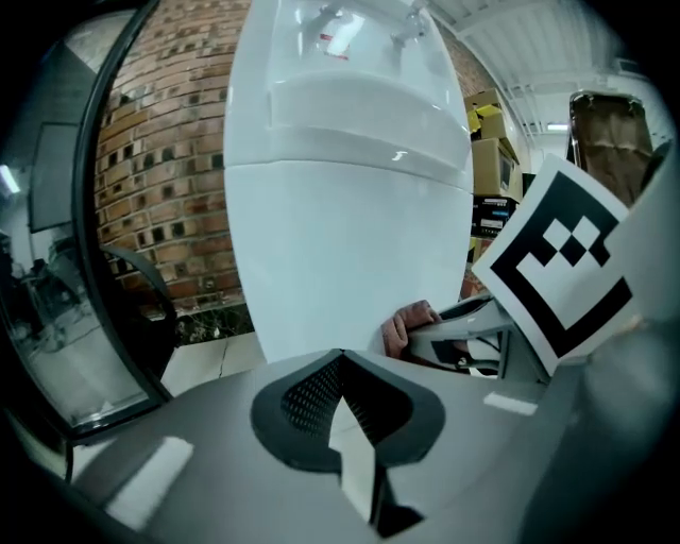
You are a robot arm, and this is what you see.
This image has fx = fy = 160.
Pixel x=344, y=216 is how far from the camera? Tell me briefly.
Answer:
Somewhere near 112 mm.
closer to camera: pixel x=396, y=317 or pixel x=245, y=291? Tell me briefly.
Answer:
Going with pixel x=245, y=291.
Pick the nearer of pixel x=224, y=274 and pixel x=309, y=185. Tell me briefly.
Answer:
It's pixel x=309, y=185.
Pixel x=293, y=265 — depth? Tell me briefly.
Answer:
That's 108 mm.
What's the spatial distance between pixel x=245, y=291 and pixel x=344, y=216? Tell me briefly.
Answer:
It comes to 87 mm.
What's the camera's distance to pixel x=296, y=132? Tell me briefly.
Answer:
81 mm or so.
